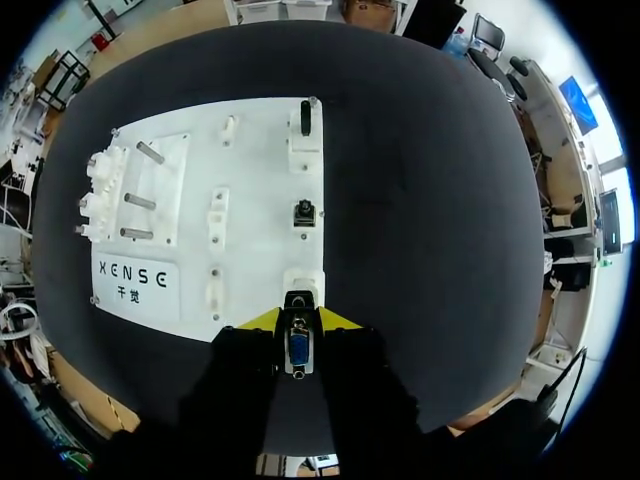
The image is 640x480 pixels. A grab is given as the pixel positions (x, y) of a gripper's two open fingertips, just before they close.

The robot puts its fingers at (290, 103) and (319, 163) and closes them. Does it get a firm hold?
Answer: Yes

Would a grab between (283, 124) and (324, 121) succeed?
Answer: Yes

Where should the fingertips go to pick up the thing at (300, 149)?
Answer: [[287, 132], [323, 131]]

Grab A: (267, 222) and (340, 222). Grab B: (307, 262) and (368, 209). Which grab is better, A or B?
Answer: A

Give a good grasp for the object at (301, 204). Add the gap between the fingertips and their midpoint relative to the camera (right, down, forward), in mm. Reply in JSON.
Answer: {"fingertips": [[280, 218], [326, 217]], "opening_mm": 39, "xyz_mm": [-4, -13, 177]}

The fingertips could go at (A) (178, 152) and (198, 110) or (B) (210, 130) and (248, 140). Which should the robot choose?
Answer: B

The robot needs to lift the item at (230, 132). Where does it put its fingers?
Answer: [[216, 127], [244, 138]]

